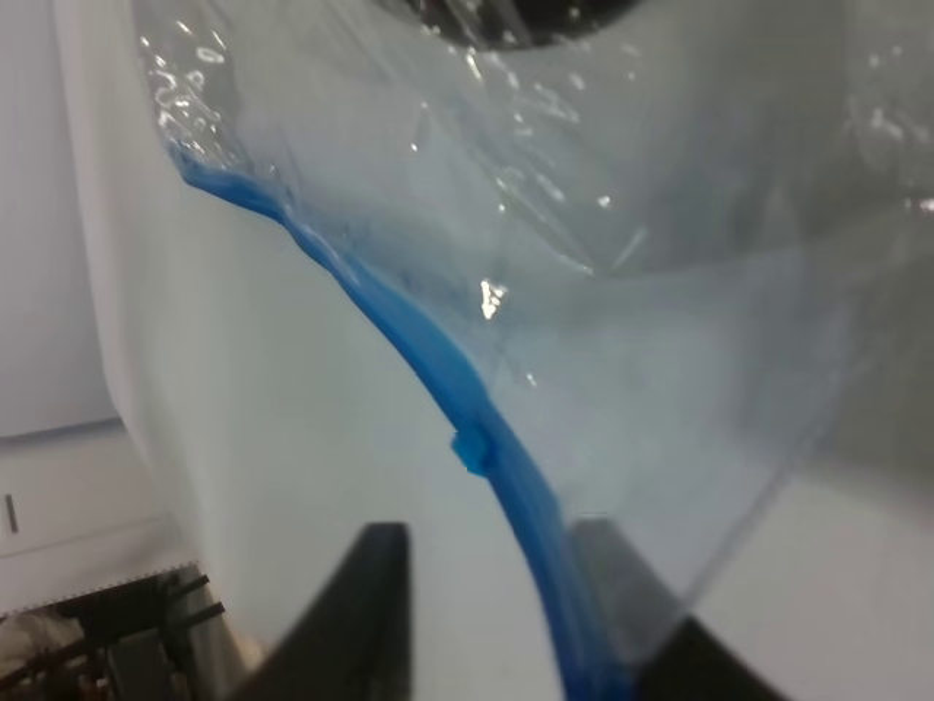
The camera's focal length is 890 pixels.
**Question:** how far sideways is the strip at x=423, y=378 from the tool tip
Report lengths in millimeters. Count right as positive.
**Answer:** -11

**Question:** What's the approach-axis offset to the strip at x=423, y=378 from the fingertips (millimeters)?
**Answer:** 107

